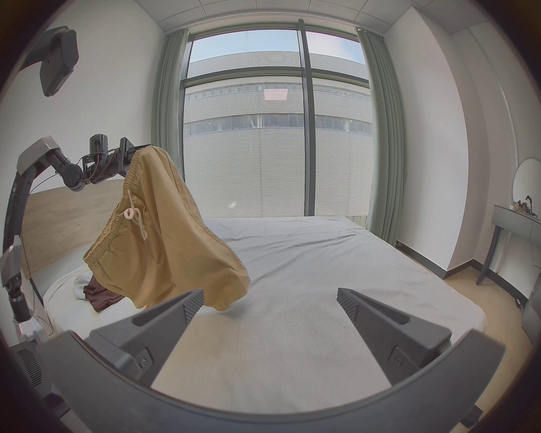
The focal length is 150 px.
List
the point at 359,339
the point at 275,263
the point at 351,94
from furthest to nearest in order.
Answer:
the point at 351,94 → the point at 275,263 → the point at 359,339

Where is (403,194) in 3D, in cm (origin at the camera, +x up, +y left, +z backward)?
(24.5, -148.3, -127.6)

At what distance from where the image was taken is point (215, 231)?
43.70 inches

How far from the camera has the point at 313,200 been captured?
1.47 meters

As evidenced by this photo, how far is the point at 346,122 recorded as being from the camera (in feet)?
4.25

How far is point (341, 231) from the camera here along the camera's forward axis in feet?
3.42

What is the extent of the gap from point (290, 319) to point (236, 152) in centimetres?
153.4

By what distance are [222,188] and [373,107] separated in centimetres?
189.1

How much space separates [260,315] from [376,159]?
5.509ft

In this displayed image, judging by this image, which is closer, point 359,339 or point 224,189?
point 359,339

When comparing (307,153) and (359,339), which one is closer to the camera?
(359,339)

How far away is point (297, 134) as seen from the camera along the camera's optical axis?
143.2 centimetres

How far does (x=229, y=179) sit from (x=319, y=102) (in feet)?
4.21

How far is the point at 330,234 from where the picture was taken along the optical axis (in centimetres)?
97.7

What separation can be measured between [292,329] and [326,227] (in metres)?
0.93

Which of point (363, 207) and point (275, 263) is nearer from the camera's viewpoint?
point (275, 263)

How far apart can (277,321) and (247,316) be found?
92mm

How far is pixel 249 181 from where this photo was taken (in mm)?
1542

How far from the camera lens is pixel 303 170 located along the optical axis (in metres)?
1.53

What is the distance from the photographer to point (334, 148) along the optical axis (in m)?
1.37

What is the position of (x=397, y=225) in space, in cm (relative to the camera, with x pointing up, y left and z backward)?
(-10.7, -145.7, -135.9)

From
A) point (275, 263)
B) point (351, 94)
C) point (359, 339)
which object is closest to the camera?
point (359, 339)

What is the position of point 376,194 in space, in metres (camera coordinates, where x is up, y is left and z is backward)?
(0.237, -1.112, -1.327)
